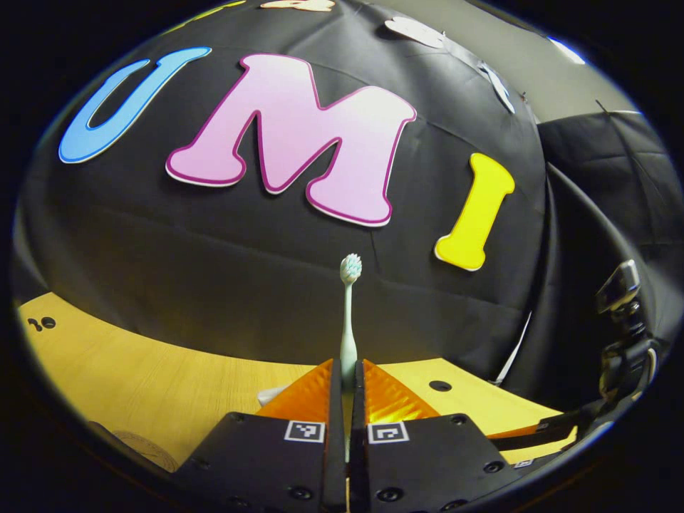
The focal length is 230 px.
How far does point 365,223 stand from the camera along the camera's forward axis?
365 mm

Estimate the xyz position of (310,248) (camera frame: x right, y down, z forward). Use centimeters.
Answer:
(-4.9, -1.4, 34.7)

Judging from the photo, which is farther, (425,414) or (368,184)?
(368,184)

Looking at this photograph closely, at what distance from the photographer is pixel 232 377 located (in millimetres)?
303

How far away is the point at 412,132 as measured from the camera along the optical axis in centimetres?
36.5

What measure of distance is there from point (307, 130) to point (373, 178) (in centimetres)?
14.1

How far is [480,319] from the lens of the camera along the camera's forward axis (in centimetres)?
52.0

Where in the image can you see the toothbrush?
[348, 314]

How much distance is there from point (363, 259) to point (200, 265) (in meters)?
0.260

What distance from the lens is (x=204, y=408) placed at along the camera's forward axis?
0.195 metres

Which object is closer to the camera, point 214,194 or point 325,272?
point 214,194

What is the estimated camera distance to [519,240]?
52.4cm

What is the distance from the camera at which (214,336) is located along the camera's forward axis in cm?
32.2

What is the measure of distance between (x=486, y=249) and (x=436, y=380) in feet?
1.224

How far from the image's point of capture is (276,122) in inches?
10.97

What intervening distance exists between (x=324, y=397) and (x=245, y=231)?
10.96 inches

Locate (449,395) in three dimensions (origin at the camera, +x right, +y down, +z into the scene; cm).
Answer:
(21.7, 32.2, 34.9)

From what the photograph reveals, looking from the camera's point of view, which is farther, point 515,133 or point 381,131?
point 515,133
